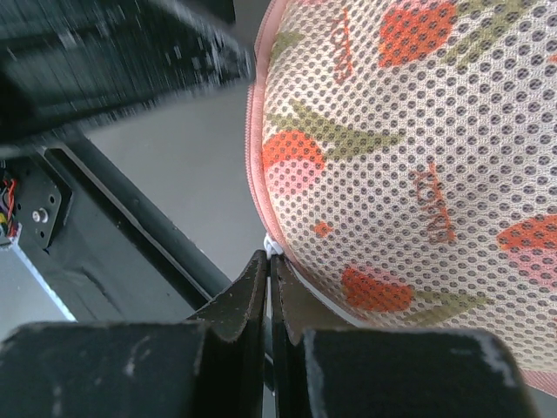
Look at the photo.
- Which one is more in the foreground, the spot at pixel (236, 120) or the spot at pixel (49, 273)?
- the spot at pixel (236, 120)
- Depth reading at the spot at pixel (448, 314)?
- 104 mm
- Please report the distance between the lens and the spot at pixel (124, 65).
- 95 mm
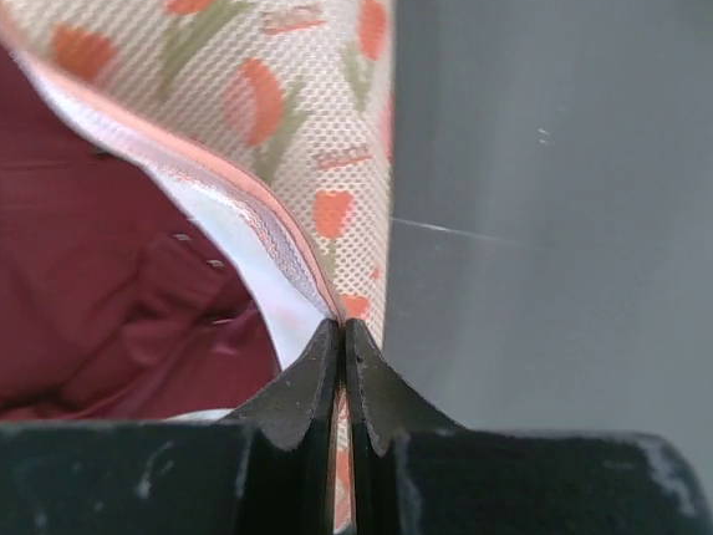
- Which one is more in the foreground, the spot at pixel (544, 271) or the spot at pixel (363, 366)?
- the spot at pixel (363, 366)
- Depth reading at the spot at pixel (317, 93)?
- 179 mm
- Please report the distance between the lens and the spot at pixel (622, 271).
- 274 mm
